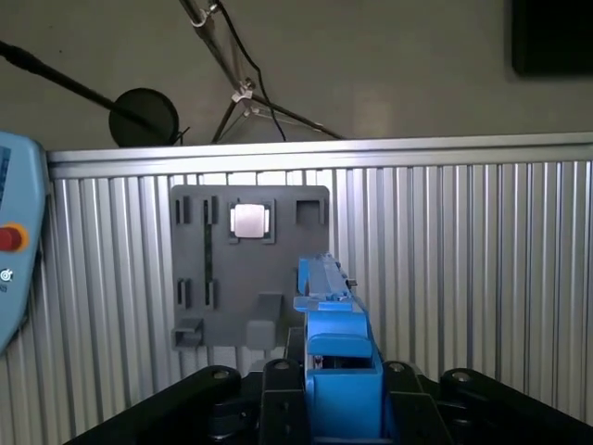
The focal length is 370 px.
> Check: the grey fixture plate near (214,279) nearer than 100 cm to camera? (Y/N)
Y
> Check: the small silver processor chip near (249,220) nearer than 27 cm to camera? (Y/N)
N
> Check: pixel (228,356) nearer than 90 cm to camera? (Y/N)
Y
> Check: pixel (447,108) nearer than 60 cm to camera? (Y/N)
N
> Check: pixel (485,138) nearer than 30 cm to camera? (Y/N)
N
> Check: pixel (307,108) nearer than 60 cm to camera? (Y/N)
N
